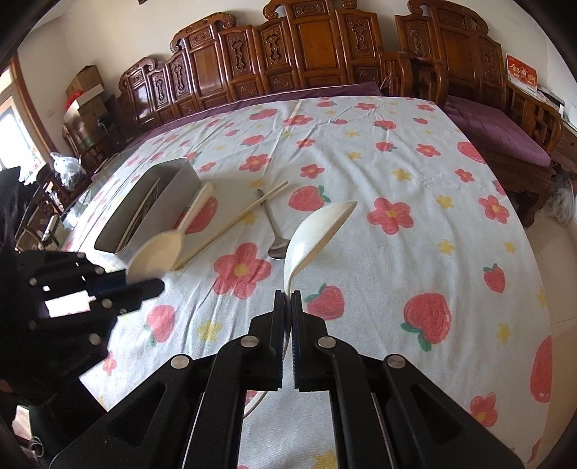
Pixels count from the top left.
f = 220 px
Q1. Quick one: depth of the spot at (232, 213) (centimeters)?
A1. Its depth is about 30 centimeters.

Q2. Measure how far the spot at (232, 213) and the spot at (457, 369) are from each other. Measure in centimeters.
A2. I get 32 centimeters.

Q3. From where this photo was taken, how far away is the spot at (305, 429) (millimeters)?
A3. About 130 millimeters from the camera.

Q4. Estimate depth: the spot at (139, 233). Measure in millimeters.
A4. Around 246 millimeters.

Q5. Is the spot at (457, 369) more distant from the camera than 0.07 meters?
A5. yes

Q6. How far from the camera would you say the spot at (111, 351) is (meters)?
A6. Approximately 0.20 meters.

